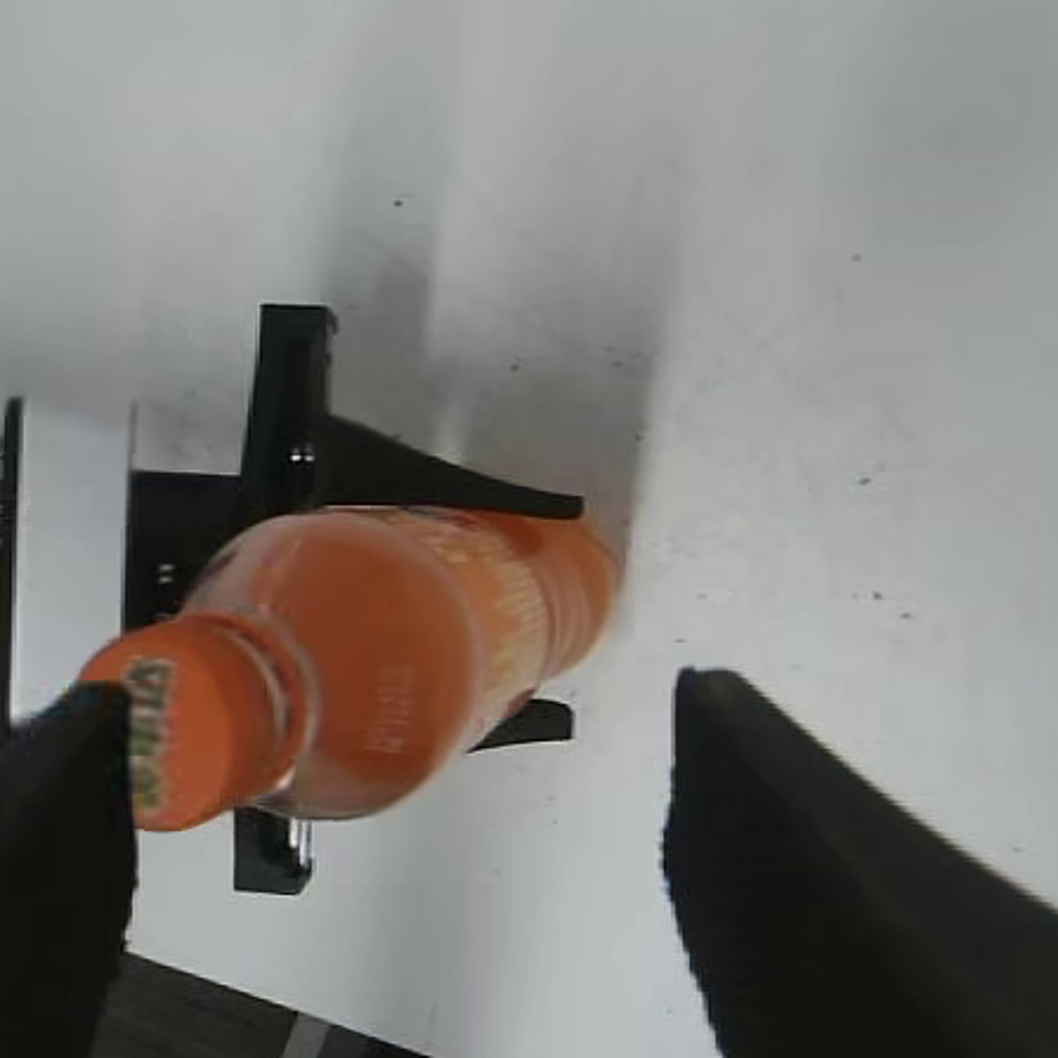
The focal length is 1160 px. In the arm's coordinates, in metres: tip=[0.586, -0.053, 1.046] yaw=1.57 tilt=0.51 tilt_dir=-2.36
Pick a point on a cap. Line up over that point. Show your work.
Cap: pixel (171, 721)
Going straight down, the gripper lands at: (691, 544)
Gap right in the image ≈ -0.046 m
Gap up in the image ≈ -0.006 m
Image right, in the arm's axes = (cos(yaw), sin(yaw)) = (cos(1.57), sin(1.57)) = (0.001, 1.000)
Image up, in the arm's axes = (-sin(yaw), cos(yaw)) = (-1.000, 0.001)
Move = gap right × image right + gap up × image up = -0.046 × (0.001, 1.000) + (-0.006) × (-1.000, 0.001) = (0.006, -0.046) m
Target = tip + move = (0.586, -0.053) + (0.006, -0.046) = (0.592, -0.099) m
Distance to move = √(0.006² + (-0.046)²) = 0.046 m
Lined up already (within 0.02 m)? 0.046 ≥ 0.02, so no
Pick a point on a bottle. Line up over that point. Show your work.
Bottle: pixel (409, 650)
Going straight down, the gripper lands at: (691, 544)
Gap right in the image ≈ -0.028 m
Gap up in the image ≈ -0.003 m
Image right, in the arm's axes = (cos(yaw), sin(yaw)) = (cos(1.57), sin(1.57)) = (0.001, 1.000)
Image up, in the arm's axes = (-sin(yaw), cos(yaw)) = (-1.000, 0.001)
Move = gap right × image right + gap up × image up = -0.028 × (0.001, 1.000) + (-0.003) × (-1.000, 0.001) = (0.003, -0.028) m
Target = tip + move = (0.586, -0.053) + (0.003, -0.028) = (0.589, -0.081) m
Distance to move = √(0.003² + (-0.028)²) = 0.028 m
Lined up already (within 0.02 m)? 0.028 ≥ 0.02, so no
